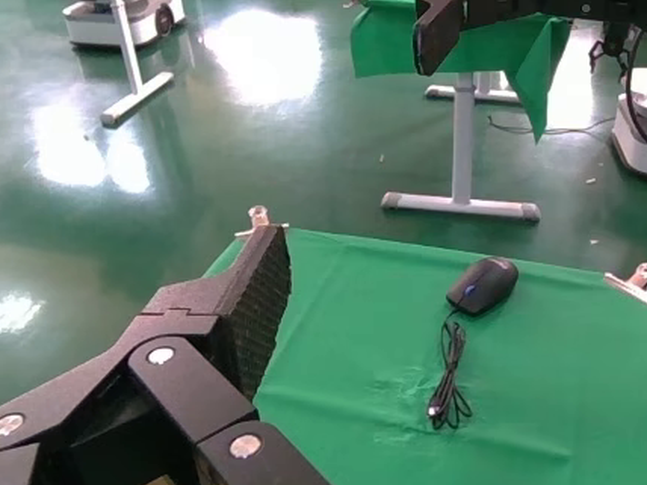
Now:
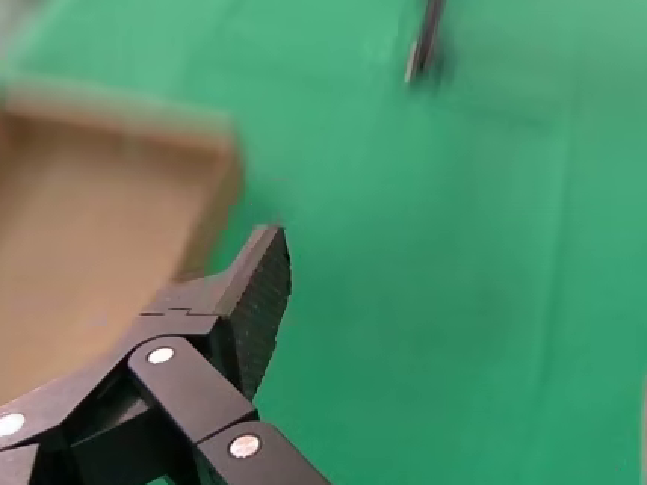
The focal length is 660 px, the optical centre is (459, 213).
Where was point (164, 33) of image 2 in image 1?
hidden
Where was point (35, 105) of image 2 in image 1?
hidden
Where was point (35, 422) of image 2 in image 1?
on the gripper
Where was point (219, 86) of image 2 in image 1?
hidden
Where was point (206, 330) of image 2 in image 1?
on the gripper
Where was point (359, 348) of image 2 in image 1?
out of view
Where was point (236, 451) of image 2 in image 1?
on the gripper
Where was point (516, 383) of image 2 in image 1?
out of view
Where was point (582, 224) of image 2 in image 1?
out of view
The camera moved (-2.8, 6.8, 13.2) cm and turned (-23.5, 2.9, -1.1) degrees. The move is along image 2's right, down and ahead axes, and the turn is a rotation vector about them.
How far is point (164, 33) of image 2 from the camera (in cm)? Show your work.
Same point in image 1: hidden, so can't triangulate
Depth by eye ~ 57.3 cm
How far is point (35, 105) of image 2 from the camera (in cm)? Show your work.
Same point in image 1: hidden, so can't triangulate
Depth by eye ~ 49.0 cm
